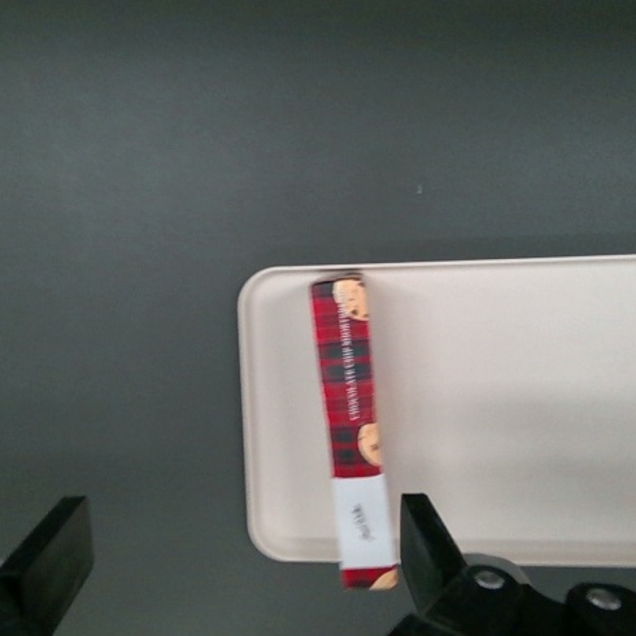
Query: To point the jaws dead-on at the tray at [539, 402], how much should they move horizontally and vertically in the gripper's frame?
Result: right: 225 millimeters, then down: 54 millimeters
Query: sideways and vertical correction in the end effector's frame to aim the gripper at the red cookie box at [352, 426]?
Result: right: 64 millimeters, then down: 53 millimeters
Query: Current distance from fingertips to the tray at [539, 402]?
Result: approx. 350 millimeters
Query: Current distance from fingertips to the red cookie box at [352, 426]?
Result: approx. 222 millimeters
